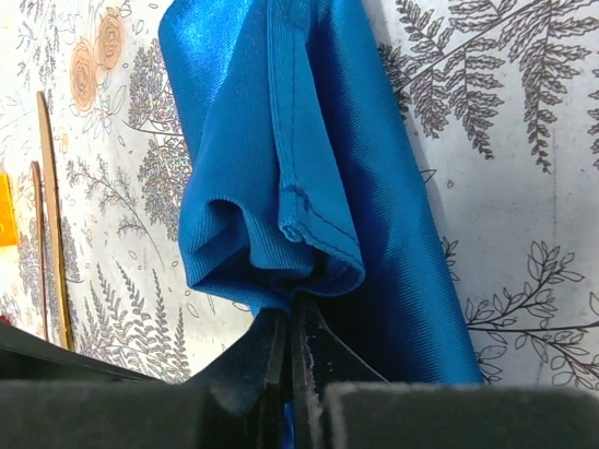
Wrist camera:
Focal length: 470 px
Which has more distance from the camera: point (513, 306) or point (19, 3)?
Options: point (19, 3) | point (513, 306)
point (19, 3)
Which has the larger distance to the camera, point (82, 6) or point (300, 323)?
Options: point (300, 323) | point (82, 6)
point (82, 6)
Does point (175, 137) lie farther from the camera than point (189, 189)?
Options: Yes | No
Yes
